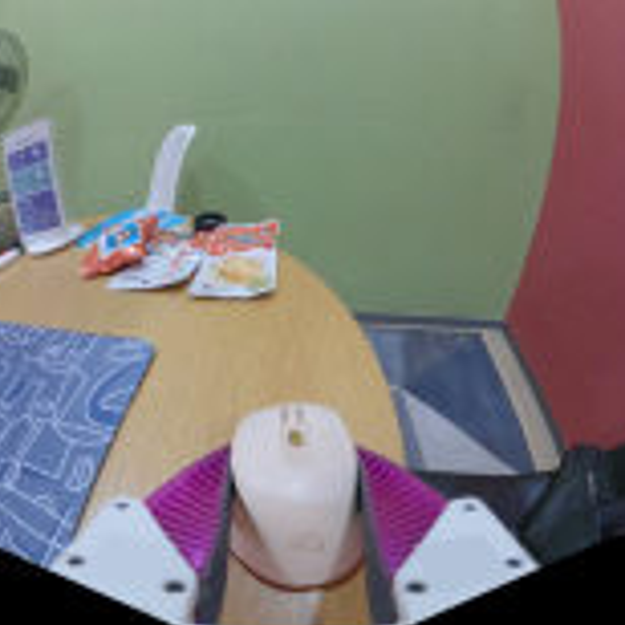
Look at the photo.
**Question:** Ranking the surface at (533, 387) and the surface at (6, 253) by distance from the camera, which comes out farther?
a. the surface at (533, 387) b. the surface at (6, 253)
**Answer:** a

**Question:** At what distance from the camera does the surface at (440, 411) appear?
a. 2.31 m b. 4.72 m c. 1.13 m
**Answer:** c

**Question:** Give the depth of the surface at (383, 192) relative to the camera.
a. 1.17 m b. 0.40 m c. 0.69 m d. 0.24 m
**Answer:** a

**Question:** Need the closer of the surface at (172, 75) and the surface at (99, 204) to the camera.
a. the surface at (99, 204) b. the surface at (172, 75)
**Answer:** b

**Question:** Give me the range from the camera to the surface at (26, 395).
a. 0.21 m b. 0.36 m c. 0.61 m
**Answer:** a

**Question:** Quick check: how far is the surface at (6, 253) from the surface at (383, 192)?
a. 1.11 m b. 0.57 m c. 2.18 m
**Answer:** a

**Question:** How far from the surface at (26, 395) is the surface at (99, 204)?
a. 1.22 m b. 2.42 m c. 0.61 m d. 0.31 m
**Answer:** a

